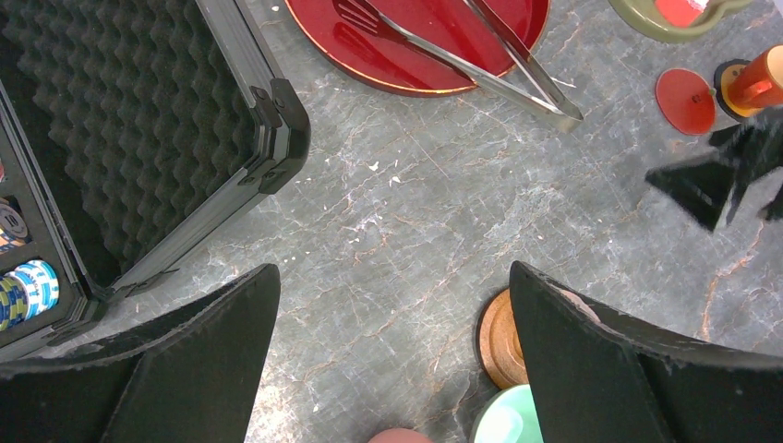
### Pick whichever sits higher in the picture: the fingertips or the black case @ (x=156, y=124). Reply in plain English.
The black case @ (x=156, y=124) is higher in the picture.

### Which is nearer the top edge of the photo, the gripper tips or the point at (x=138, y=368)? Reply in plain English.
The gripper tips are closer to the top edge than the point at (x=138, y=368).

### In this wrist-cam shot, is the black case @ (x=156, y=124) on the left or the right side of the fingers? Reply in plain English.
Easy: left.

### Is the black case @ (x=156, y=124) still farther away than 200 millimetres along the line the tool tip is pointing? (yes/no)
No

